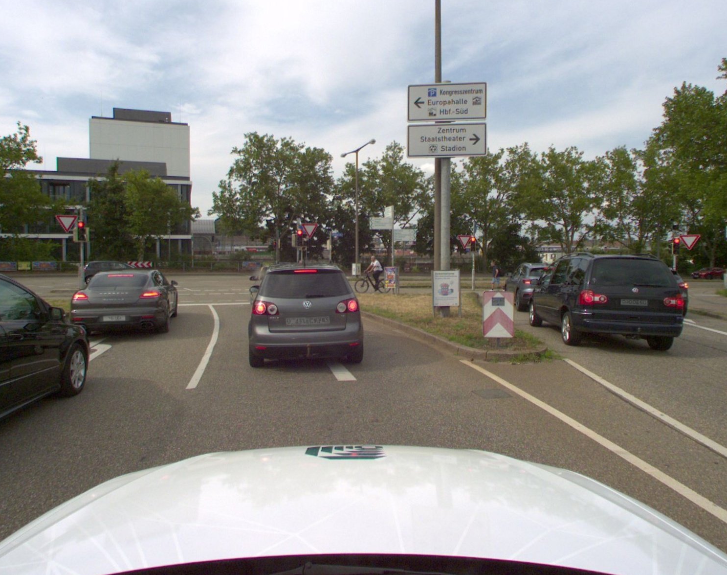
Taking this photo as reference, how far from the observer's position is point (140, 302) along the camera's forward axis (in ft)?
31.0

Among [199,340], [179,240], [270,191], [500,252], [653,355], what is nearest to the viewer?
[653,355]

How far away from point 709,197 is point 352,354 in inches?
1533

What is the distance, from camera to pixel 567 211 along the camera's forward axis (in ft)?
198

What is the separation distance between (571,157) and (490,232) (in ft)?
42.7

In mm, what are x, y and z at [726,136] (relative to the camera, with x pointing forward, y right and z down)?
(35755, 26402, -10904)

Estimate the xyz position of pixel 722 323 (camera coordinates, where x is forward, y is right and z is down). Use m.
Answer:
(14.13, 10.15, 0.99)

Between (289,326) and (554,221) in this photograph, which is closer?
(289,326)

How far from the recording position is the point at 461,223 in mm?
51713

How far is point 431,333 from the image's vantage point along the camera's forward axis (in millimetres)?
9315

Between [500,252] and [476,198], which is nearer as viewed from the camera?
[476,198]

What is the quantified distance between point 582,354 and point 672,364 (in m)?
1.23

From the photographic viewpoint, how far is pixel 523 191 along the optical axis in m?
51.5

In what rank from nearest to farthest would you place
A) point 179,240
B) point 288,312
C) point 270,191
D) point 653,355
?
point 288,312
point 653,355
point 270,191
point 179,240

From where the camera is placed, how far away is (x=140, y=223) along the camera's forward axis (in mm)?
39464

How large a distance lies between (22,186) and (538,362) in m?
45.6

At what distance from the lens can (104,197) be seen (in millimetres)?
41557

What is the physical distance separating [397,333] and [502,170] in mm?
45327

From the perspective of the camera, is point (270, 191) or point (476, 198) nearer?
point (270, 191)

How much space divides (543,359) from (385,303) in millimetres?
8539

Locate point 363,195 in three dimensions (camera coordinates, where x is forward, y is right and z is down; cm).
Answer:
(4608, -5, -891)

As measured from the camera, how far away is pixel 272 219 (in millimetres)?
46784

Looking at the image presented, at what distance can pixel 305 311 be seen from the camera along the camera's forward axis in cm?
677
